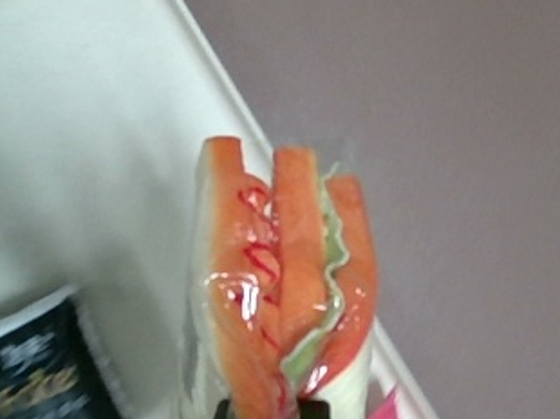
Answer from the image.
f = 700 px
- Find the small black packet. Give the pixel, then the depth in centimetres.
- (46, 389), 30.1 cm
